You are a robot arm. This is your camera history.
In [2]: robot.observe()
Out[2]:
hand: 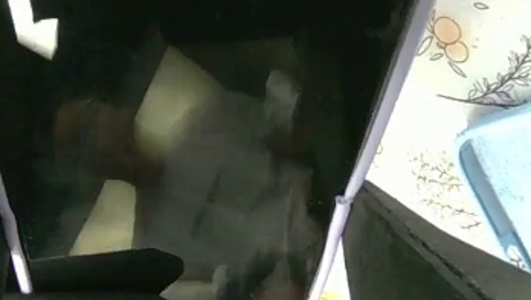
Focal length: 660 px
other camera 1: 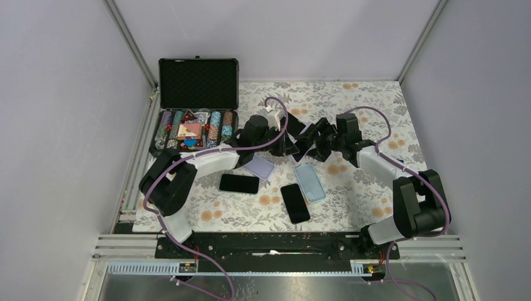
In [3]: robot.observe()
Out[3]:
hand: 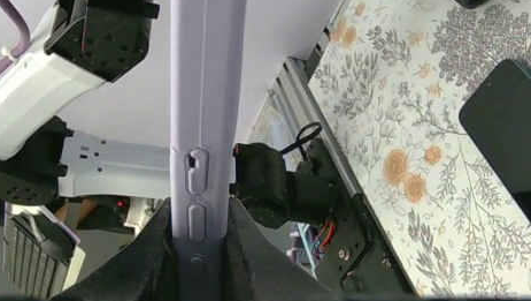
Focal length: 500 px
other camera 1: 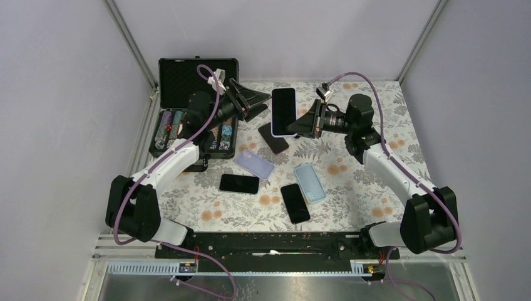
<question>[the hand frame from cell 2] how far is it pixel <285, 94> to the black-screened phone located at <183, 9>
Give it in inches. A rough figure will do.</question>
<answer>They're about 1 in apart.</answer>
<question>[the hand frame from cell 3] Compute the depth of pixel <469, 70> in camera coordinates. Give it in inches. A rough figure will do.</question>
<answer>Around 19 in.</answer>
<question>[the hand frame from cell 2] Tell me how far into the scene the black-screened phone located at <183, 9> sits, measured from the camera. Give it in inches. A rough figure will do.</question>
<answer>It's roughly 4 in from the lens.</answer>
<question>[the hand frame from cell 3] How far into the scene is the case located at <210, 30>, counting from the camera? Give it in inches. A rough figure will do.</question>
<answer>3 in from the camera.</answer>
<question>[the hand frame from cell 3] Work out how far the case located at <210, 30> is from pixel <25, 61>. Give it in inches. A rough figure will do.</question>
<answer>Around 13 in, point to point.</answer>
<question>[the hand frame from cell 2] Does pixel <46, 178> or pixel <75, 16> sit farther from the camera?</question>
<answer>I think pixel <46, 178>.</answer>
